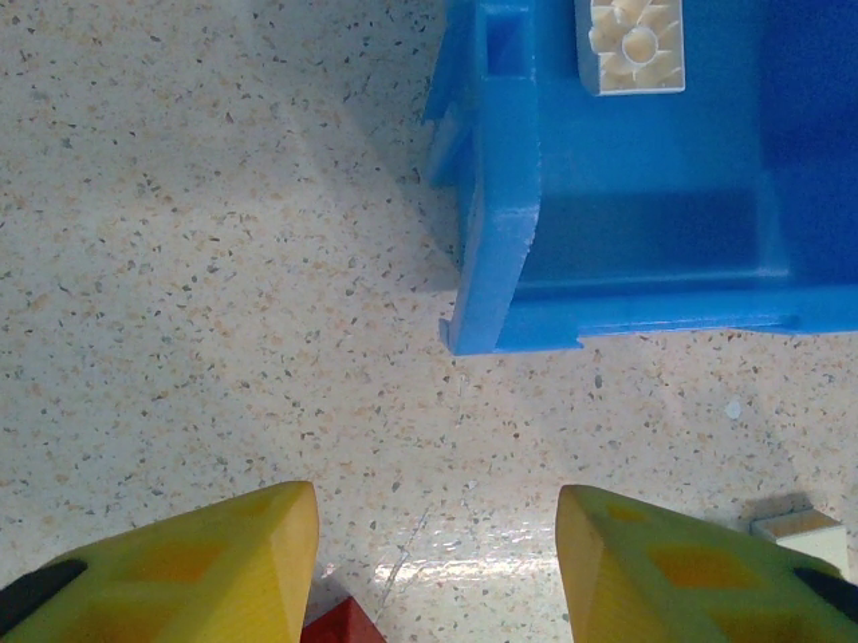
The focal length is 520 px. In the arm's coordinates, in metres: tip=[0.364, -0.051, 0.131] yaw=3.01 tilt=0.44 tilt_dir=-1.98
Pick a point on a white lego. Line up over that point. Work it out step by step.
White lego: at (630, 39)
Where the gripper would land: (400, 390)
Gap right in the image ≈ 0.082 m
Gap up in the image ≈ 0.130 m
Image right, in the arm's axes = (cos(yaw), sin(yaw)) = (cos(3.01), sin(3.01)) = (-0.991, 0.131)
Image up, in the arm's axes = (-sin(yaw), cos(yaw)) = (-0.131, -0.991)
Move = gap right × image right + gap up × image up = 0.082 × (-0.991, 0.131) + 0.130 × (-0.131, -0.991) = (-0.098, -0.118) m
New position = tip + move = (0.364, -0.051) + (-0.098, -0.118) = (0.266, -0.169) m
Distance to move = √((-0.098)² + (-0.118)²) = 0.153 m
Lined up before the move (within 0.02 m)? 0.153 ≥ 0.02, so no
